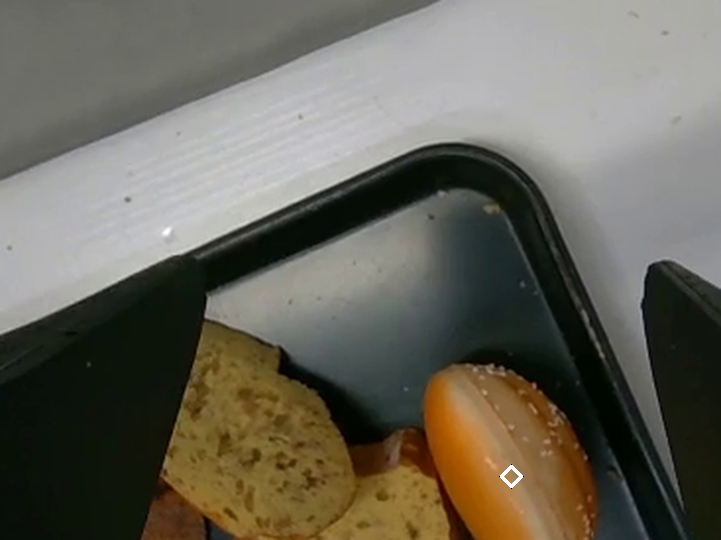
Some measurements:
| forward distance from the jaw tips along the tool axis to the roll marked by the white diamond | 0.6 cm |
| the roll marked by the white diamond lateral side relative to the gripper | right |
